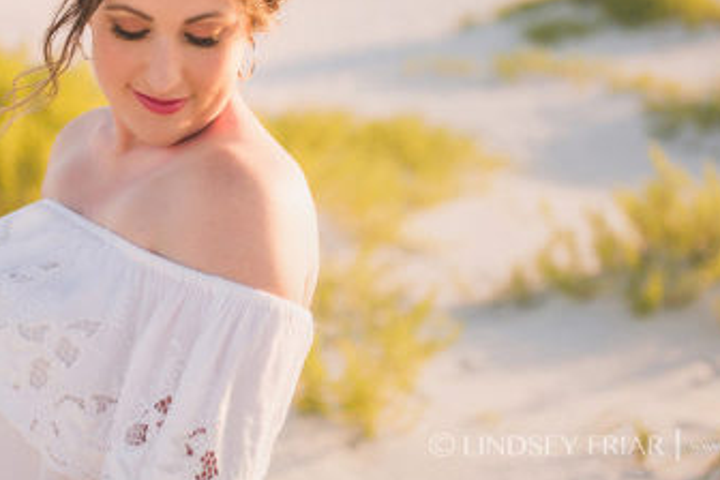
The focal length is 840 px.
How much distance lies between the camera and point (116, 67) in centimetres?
126

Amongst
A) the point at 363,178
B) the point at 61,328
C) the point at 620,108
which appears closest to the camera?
the point at 61,328

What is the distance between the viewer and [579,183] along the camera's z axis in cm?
678

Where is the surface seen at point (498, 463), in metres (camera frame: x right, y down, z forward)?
(0.48, 0.82, 3.34)

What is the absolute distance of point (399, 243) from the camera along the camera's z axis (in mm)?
5086

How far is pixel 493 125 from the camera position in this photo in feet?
26.5

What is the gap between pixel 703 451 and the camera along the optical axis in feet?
11.4

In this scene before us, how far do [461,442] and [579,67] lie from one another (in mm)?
6817

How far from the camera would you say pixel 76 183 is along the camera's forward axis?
1.49 m

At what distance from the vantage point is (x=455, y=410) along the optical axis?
361cm

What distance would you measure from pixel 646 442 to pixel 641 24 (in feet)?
31.0

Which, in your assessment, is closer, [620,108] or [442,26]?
[620,108]

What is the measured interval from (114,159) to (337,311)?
269 centimetres

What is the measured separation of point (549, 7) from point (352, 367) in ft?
34.7

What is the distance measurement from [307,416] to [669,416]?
1.43 meters

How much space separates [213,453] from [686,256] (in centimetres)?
406

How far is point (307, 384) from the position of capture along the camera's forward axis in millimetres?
3452

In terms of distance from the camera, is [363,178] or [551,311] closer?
[551,311]

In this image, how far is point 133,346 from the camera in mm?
1240

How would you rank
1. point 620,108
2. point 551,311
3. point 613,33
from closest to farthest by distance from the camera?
point 551,311
point 620,108
point 613,33

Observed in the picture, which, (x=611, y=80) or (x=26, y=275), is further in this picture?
(x=611, y=80)

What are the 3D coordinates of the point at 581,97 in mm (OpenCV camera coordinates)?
(2129, -1431, 8800)

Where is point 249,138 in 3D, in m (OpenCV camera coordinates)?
(-0.17, -0.16, 1.28)
